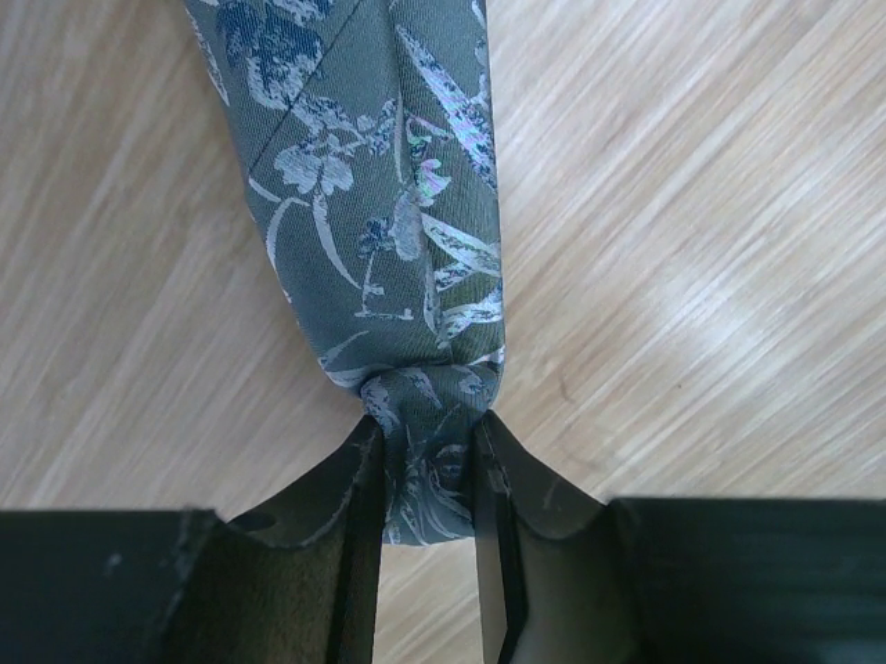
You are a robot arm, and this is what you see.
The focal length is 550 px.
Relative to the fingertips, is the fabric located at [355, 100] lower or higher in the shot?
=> Higher
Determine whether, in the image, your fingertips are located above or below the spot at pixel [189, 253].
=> Below
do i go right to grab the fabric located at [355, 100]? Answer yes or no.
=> No
